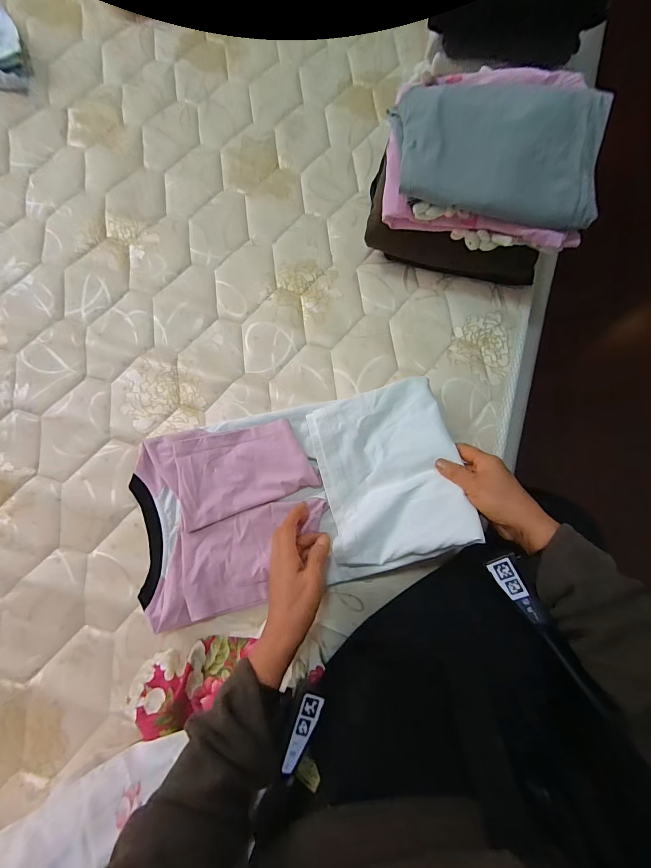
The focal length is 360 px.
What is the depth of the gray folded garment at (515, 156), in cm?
44.9
